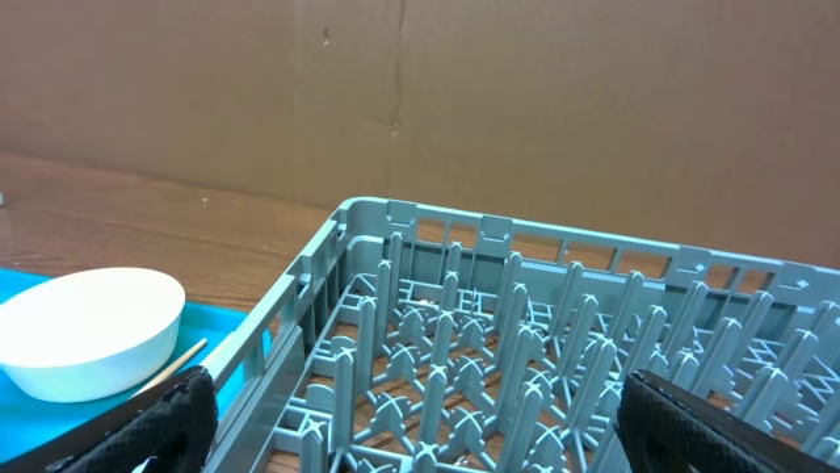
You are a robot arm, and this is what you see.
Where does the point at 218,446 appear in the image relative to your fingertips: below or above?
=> below
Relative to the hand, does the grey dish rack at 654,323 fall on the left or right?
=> right
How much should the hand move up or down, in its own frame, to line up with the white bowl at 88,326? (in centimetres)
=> down 13.8cm
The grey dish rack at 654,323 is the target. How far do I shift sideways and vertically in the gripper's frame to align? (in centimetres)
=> right 18.5cm and down 13.0cm
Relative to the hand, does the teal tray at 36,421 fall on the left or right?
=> left
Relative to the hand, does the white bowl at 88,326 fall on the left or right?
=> left
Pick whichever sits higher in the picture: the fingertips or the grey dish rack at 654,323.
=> the grey dish rack at 654,323
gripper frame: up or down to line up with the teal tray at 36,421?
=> down
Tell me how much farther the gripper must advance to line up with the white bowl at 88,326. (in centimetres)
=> 20.6cm
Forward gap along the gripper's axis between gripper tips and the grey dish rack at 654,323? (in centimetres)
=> 20.2cm
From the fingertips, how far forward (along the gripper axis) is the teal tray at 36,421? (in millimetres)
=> 127mm
